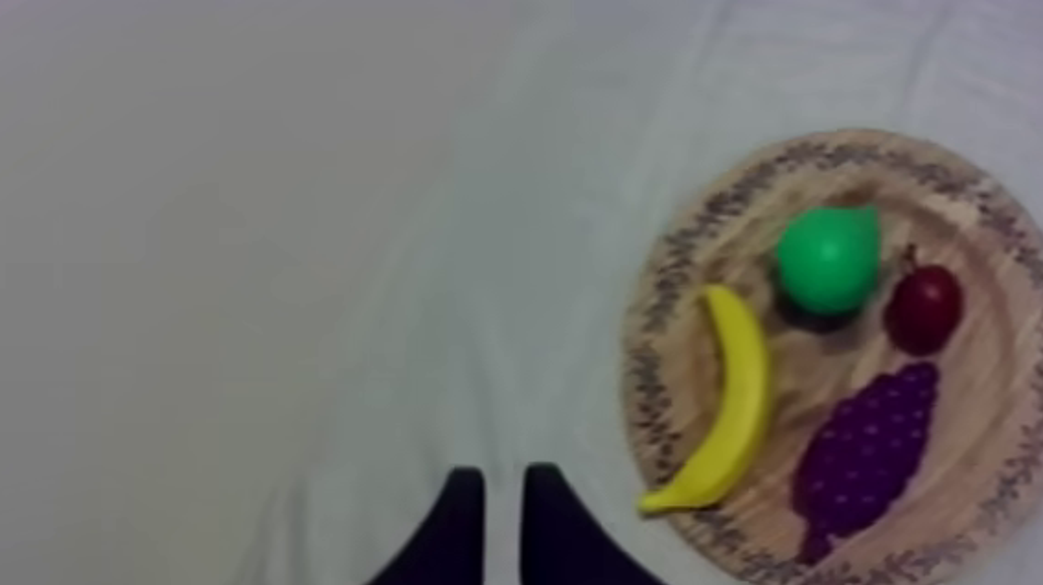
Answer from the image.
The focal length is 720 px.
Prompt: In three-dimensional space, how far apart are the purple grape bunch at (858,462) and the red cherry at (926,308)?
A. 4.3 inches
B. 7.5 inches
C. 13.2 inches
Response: A

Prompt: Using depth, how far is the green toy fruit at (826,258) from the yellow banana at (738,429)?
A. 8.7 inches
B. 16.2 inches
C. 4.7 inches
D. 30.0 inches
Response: C

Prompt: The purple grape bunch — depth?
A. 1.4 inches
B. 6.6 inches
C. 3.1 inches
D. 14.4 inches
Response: D

